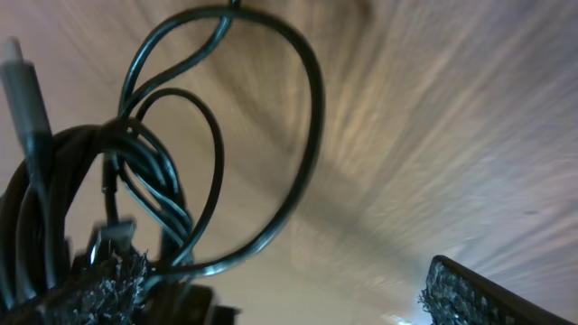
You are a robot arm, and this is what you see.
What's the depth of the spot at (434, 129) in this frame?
That's 15.2 centimetres.
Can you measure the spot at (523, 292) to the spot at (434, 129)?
approx 24.5 centimetres
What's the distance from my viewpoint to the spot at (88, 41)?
That's 24.1 centimetres.
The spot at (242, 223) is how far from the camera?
Somewhere near 63.7 centimetres.
